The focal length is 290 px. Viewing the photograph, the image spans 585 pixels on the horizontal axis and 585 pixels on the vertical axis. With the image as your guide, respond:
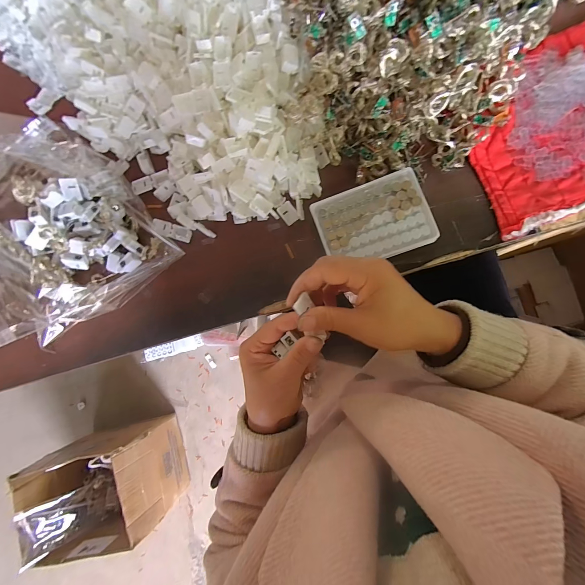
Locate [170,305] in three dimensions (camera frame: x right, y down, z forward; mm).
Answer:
(-168, 18, 397)

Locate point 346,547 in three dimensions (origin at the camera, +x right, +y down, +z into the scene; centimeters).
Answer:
(3.5, 16.4, 18.6)

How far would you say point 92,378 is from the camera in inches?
45.76

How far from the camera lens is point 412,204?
0.342 metres

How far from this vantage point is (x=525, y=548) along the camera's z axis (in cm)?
13.5

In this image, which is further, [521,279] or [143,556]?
[143,556]

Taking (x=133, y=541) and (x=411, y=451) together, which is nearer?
(x=411, y=451)

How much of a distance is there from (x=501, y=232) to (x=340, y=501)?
1.110 feet

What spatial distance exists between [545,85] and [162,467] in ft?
4.108

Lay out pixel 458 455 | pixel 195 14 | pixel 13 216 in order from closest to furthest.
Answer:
pixel 458 455, pixel 195 14, pixel 13 216

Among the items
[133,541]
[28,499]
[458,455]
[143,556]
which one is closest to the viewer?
[458,455]

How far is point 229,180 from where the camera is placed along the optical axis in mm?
354

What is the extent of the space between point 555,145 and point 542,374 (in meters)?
0.284

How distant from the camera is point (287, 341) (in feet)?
0.933

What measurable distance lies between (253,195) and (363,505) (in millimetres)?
329

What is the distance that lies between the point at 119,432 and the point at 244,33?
1168mm

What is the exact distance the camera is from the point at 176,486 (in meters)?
1.004

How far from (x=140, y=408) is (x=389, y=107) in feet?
4.494

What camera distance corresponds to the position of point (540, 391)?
0.790 feet

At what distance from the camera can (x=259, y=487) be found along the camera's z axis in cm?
30.1

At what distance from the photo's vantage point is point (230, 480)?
319 millimetres

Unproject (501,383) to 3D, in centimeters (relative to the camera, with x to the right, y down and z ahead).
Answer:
(17.8, 7.8, 24.6)
